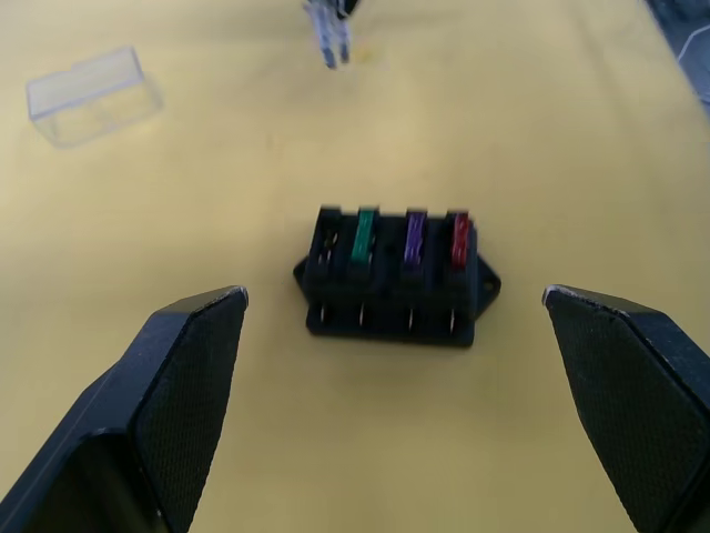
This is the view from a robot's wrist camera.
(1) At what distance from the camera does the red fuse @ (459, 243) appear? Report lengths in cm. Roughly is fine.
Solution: 15 centimeters
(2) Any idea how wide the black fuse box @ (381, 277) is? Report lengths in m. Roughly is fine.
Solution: 0.05 meters
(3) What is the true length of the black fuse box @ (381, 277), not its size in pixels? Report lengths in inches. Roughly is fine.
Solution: 3 inches
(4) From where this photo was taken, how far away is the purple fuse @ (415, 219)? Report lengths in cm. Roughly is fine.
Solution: 16 centimeters
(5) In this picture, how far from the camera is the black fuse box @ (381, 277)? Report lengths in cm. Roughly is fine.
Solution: 16 centimeters
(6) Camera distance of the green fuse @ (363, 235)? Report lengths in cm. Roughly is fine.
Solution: 16 centimeters
